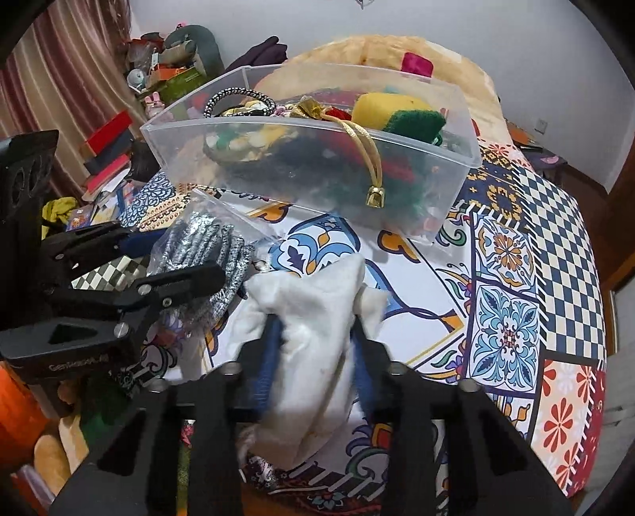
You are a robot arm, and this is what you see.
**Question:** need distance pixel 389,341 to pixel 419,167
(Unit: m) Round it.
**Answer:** 0.09 m

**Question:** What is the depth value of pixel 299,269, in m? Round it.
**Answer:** 0.15 m

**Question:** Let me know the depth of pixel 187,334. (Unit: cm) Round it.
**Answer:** 13 cm

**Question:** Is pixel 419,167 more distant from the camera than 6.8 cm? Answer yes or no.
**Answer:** yes

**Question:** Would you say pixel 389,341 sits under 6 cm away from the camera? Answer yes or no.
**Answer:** no

